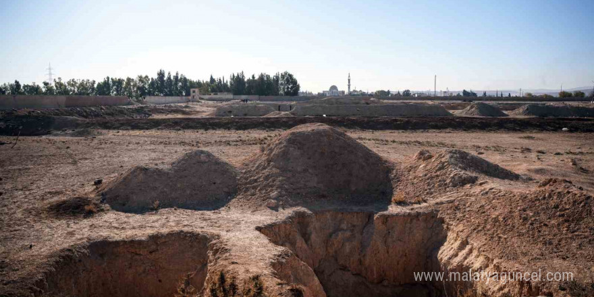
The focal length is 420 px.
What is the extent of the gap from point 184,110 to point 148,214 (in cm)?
4308

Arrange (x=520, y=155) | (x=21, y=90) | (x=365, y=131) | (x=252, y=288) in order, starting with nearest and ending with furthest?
(x=252, y=288) → (x=520, y=155) → (x=365, y=131) → (x=21, y=90)

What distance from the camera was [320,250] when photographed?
36.3 feet

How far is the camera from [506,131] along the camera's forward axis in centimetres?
3375

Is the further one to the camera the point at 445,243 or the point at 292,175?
the point at 292,175

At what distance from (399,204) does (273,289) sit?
243 inches

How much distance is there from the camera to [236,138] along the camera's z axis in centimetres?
2925

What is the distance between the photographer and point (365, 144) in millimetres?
25844

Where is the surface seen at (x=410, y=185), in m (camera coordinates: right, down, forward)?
(3.52, 1.14, 13.01)

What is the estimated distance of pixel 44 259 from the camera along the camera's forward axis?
27.3 feet

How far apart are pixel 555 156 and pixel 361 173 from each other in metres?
14.0

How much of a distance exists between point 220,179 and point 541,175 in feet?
39.3

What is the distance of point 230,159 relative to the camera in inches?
743

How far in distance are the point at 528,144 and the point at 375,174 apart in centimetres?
1831

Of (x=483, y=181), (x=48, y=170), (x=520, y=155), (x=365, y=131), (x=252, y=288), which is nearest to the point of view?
(x=252, y=288)

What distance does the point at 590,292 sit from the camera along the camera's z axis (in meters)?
6.80

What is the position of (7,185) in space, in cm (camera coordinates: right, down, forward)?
(-1001, 130, 1456)

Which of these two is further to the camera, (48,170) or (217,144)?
(217,144)

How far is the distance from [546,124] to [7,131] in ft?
140

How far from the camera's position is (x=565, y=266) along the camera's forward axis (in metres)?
7.62

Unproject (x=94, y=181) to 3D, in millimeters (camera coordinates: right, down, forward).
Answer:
(-7189, 1160, 14906)

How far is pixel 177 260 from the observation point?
948 centimetres

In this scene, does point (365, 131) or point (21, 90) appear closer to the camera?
point (365, 131)
